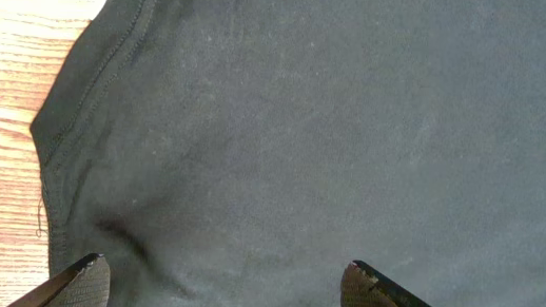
Estimate the left/right move needed to align the gripper with the cloth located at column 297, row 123. (Unit: inches)
Answer:
Roughly 1.9 in to the right.
What forward distance along the gripper's pointing direction separates the fingertips from the cloth in inches?
Answer:
The cloth is 5.7 in ahead.
